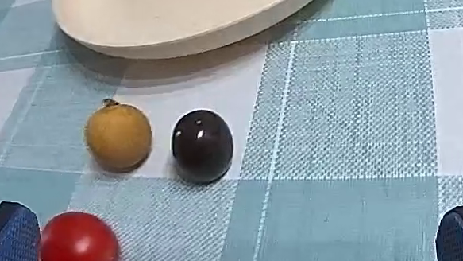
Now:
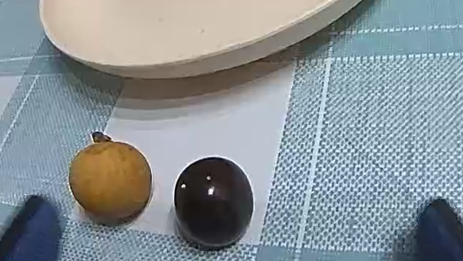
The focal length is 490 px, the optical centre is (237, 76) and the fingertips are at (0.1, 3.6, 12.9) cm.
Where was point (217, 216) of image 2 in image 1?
[207, 152]
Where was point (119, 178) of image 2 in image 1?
[126, 129]
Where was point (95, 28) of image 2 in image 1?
[103, 21]
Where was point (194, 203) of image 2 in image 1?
[188, 142]
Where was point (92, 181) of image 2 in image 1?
[105, 131]
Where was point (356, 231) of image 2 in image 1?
[315, 165]
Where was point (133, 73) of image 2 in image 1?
[136, 54]
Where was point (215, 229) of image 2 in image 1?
[205, 163]
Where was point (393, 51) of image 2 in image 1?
[345, 33]
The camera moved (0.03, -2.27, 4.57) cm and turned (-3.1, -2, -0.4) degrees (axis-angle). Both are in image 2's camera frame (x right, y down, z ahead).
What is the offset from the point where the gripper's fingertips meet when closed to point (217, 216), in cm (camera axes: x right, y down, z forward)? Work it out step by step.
In image 1: (207, 152)
Lens distortion: small
Without the rotation = (207, 152) rotated by (3.1, 2, 0.4) degrees = (224, 125)
Parallax in y = 125 - 216 = -91 px
Pixels from centre = 125 - 76 = 49 px
Depth = (focal length * move down - pixels from centre * move ahead) / parallax = (490 * (-2.27) - 49 * 4.57) / (-91) = (-1112.3 - 223.93) / (-91) = -1336.23 / (-91) = 14.7 cm
Right of the camera = (x - centre x) * depth / focal length = (217 - 237) * 14.7 / 490 = -0.6 cm
Down from the camera = (y - centre y) * depth / focal length = (216 - 76) * 14.7 / 490 = 4.2 cm
From the fingertips = (right, down, depth) - fingertips = (-0.6, 4.2, 14.7) - (0.1, 3.6, 12.9) = (-0.7, 0.6, 1.8) cm
Would closing now pinch that exact spot? maybe
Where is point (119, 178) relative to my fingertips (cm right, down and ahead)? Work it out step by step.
In image 1: (126, 129)
Lens distortion: small
Without the rotation = (126, 129) rotated by (3.1, 2, 0.4) degrees = (144, 101)
Parallax in y = 101 - 178 = -77 px
Pixels from centre = 101 - 76 = 25 px
Depth = (focal length * move down - pixels from centre * move ahead) / parallax = (490 * (-2.27) - 25 * 4.57) / (-77) = (-1112.3 - 114.25) / (-77) = -1226.55 / (-77) = 15.9 cm
Right of the camera = (x - centre x) * depth / focal length = (119 - 237) * 15.9 / 490 = -3.8 cm
Down from the camera = (y - centre y) * depth / focal length = (178 - 76) * 15.9 / 490 = 3.3 cm
From the fingertips = (right, down, depth) - fingertips = (-3.8, 3.3, 15.9) - (0.1, 3.6, 12.9) = (-3.9, -0.3, 3.0) cm
Would closing now pinch that exact spot? no
